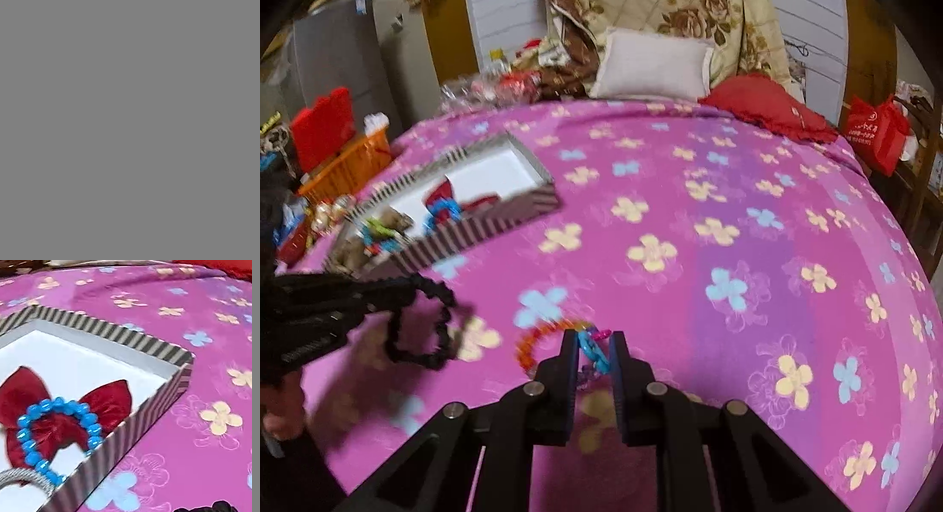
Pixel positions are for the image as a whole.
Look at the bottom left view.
Of the surface at 99,332 and the surface at 199,321, which sits deeper in the scene?
Answer: The surface at 199,321.
Along the viewing direction, how far away is the surface at 30,350 (cm)? Roughly is fine.
Answer: 32 centimeters.
the depth at the surface at 5,405 (cm)? Roughly is fine.
Answer: 20 centimeters.
What's the z-distance of the surface at 222,508 from the camera (cm)? Roughly is fine.
Answer: 13 centimeters.
Can you see whether the surface at 96,294 or the surface at 59,341 is farther from the camera?
Answer: The surface at 96,294.
What's the length of the vector from the surface at 59,341 to the surface at 222,508 (cm)? Roughly is fine.
Answer: 28 centimeters.
